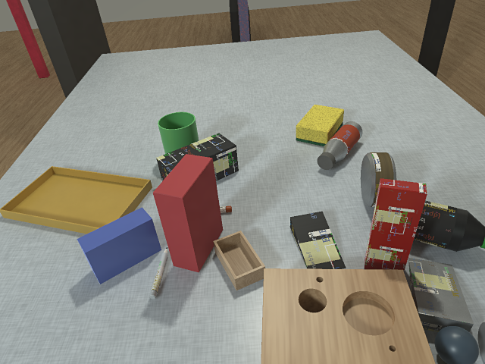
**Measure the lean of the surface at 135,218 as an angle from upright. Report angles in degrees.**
90

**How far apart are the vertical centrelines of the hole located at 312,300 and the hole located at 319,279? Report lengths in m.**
0.03

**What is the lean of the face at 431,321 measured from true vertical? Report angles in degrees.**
0

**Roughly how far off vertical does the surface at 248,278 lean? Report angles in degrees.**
1

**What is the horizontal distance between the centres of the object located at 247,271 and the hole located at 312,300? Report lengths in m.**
0.13

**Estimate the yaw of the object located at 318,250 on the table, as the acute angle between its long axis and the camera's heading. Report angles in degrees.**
7

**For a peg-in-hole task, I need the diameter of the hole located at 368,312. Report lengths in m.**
0.05

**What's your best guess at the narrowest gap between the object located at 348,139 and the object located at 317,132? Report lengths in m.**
0.01

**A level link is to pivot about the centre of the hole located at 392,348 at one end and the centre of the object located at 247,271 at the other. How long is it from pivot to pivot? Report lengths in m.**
0.22

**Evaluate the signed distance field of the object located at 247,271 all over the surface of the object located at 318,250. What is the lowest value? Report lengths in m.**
0.06

